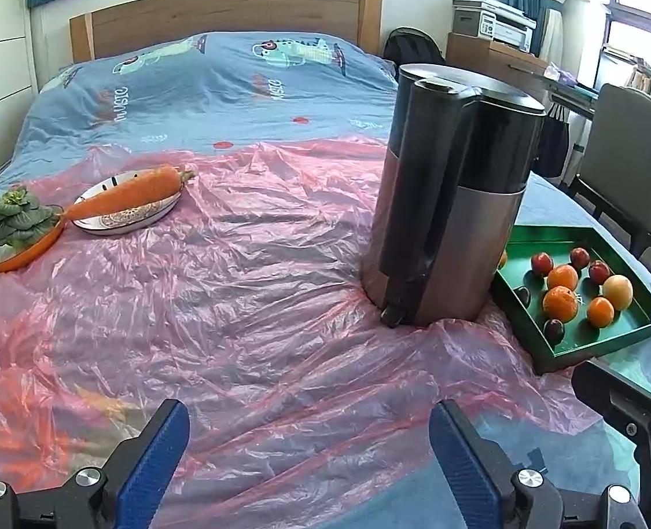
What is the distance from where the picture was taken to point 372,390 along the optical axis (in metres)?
0.272

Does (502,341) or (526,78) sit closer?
(502,341)

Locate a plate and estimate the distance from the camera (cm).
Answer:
(113,221), 45.2 cm

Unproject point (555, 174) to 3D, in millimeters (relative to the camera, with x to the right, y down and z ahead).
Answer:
(1273, -537, 1634)

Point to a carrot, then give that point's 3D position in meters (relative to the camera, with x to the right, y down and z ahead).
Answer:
[131, 192], at (-0.286, -0.115, 0.467)

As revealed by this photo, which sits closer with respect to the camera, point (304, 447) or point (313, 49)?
point (304, 447)

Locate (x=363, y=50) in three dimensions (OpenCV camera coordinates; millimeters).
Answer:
(212, -1136, 1624)

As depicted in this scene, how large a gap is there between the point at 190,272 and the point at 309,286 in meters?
0.132

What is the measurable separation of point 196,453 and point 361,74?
1.431 metres

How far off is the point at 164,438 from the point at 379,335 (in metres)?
0.252

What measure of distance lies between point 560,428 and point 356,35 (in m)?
1.897

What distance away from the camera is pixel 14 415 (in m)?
0.209

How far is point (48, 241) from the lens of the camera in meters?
0.415

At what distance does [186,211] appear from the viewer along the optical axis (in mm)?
472

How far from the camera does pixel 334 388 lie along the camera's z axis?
10.80 inches

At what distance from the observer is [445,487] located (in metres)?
0.212

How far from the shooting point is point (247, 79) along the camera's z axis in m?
1.077

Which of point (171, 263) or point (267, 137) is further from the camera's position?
point (267, 137)

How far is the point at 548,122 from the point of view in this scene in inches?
57.78
